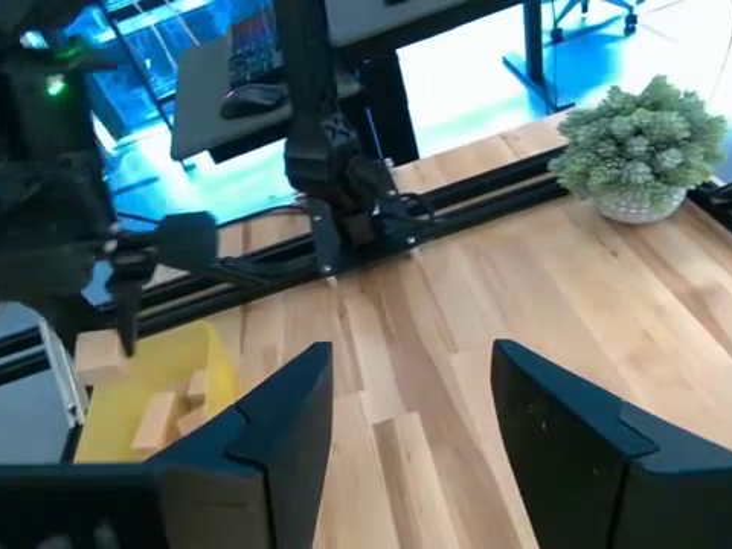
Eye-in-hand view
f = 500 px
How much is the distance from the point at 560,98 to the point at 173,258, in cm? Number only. 250.5
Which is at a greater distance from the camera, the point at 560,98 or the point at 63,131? point at 560,98
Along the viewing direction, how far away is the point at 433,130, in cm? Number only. 248.5
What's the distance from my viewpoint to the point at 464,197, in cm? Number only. 64.8
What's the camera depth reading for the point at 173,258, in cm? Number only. 33.9
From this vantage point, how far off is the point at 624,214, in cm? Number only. 52.6
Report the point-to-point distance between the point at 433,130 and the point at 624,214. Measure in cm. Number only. 206.8
